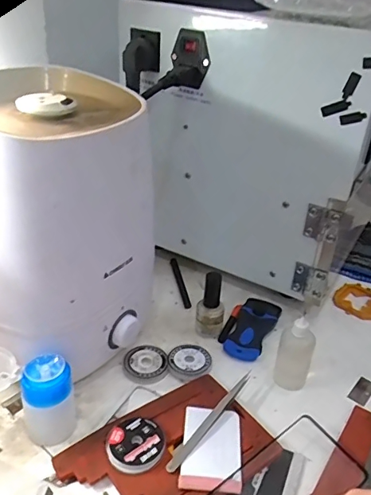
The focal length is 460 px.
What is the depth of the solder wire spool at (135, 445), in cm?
39.2
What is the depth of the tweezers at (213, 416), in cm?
42.5
